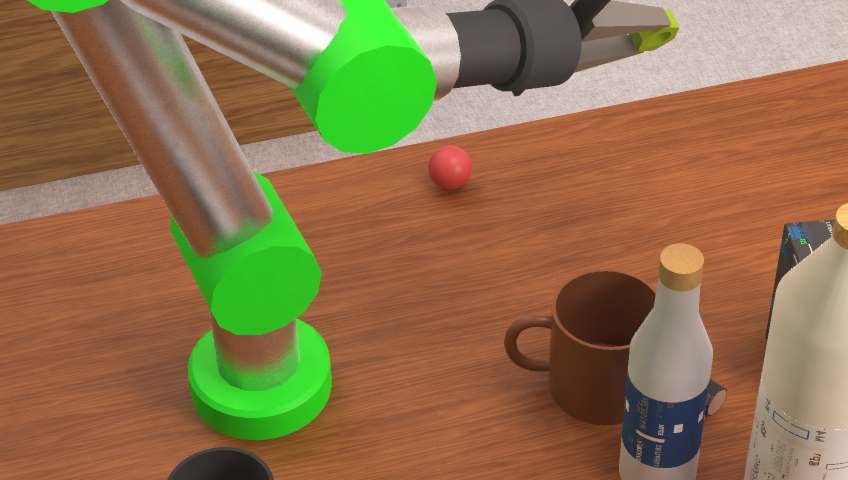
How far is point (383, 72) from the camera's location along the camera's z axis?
1.132 meters

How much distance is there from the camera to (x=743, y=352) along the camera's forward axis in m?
1.442

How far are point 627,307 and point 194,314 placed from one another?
36.9cm

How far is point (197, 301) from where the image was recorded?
1497mm

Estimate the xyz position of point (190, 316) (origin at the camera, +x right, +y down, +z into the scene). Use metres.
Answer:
(-0.199, 0.065, 1.485)

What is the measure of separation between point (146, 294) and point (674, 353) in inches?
19.75

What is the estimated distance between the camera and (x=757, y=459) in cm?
125.0

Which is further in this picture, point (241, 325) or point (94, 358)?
point (94, 358)

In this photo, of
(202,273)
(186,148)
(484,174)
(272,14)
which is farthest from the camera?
(484,174)

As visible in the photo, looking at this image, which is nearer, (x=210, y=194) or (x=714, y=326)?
(x=210, y=194)

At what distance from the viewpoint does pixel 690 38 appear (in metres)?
3.121

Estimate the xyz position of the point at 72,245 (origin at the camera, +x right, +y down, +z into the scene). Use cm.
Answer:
(-31.4, 0.5, 155.1)

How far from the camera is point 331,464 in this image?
1.365m

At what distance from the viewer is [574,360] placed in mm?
1350

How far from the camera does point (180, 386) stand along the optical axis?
4.683ft

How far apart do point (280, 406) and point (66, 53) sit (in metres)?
1.478

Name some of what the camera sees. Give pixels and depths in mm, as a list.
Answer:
- ball (449, 167): 1566 mm
- mug (596, 321): 1428 mm

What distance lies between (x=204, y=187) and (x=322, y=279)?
1.040 ft
